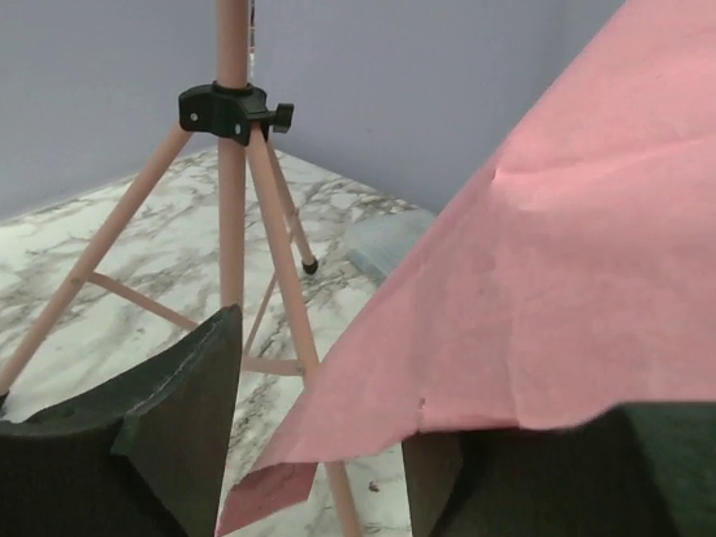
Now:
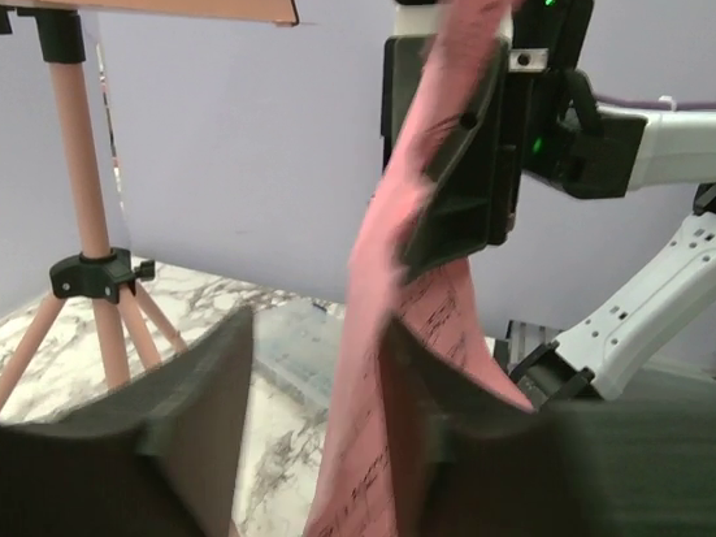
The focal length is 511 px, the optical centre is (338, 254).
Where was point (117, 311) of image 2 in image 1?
[244, 156]
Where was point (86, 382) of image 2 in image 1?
[195, 251]
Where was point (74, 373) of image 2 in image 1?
[185, 241]
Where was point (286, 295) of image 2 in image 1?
[407, 206]
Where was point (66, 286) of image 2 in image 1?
[194, 117]
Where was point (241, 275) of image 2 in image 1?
[360, 177]
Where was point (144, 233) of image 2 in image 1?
hidden
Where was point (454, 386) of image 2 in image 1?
on the gripper
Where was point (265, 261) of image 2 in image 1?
[390, 167]
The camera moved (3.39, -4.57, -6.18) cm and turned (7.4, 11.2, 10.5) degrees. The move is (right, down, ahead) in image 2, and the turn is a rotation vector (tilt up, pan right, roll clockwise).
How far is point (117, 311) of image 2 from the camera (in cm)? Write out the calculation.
In image 1: (244, 156)
Lens distortion: small
Corrected for the turn = (244, 156) rotated by (-7.4, -11.2, -10.5) degrees = (127, 248)
Parallax in y = 248 − 311 = -63 px
Pixels from centre = 248 − 254 = -6 px
Depth = (focal length × move down − pixels from centre × move ahead) / parallax = (511 × (-4.57) − (-6) × (-6.18)) / (-63) = (-2335.27 − 37.08) / (-63) = -2372.35 / (-63) = 37.7 cm
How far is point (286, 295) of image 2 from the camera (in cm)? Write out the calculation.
In image 1: (407, 206)
Lens distortion: small
Corrected for the turn = (407, 206) rotated by (-7.4, -11.2, -10.5) degrees = (303, 270)
Parallax in y = 270 − 295 = -25 px
Pixels from centre = 270 − 254 = 16 px
Depth = (focal length × move down − pixels from centre × move ahead) / parallax = (511 × (-4.57) − 16 × (-6.18)) / (-25) = (-2335.27 − (-98.88)) / (-25) = -2236.39 / (-25) = 89.5 cm
